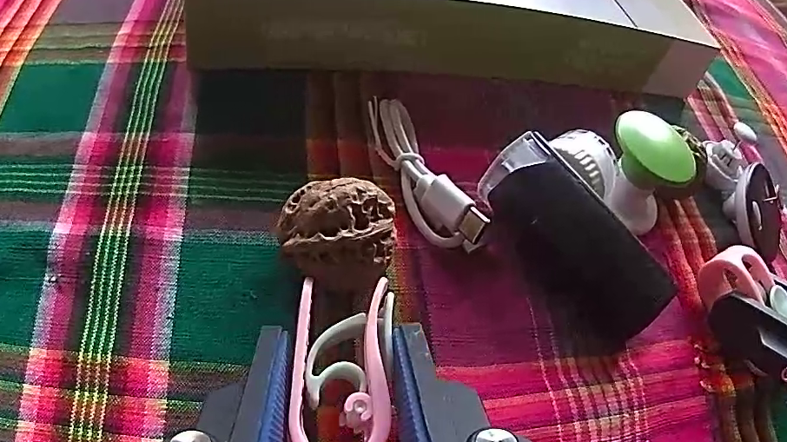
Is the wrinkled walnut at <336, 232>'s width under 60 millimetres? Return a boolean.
True

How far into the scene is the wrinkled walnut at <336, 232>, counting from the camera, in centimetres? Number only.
13.0

